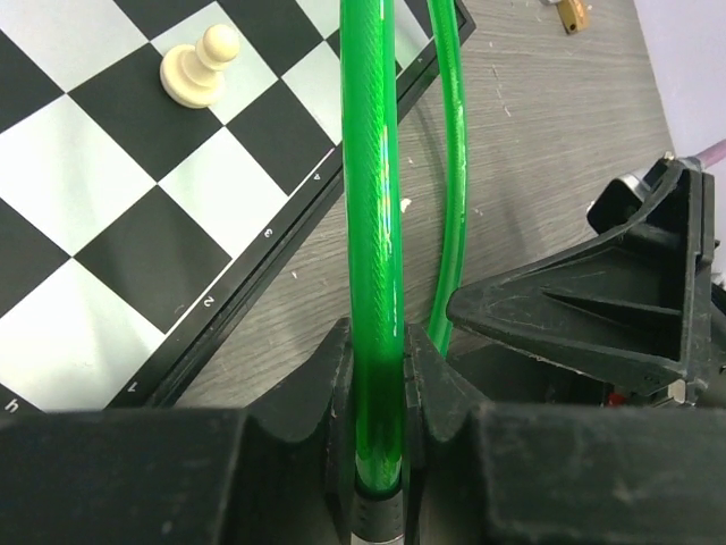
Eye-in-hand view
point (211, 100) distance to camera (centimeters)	17
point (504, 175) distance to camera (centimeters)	34
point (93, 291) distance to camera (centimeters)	15
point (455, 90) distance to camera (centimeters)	25
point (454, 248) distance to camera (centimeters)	26
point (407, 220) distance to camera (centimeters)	27
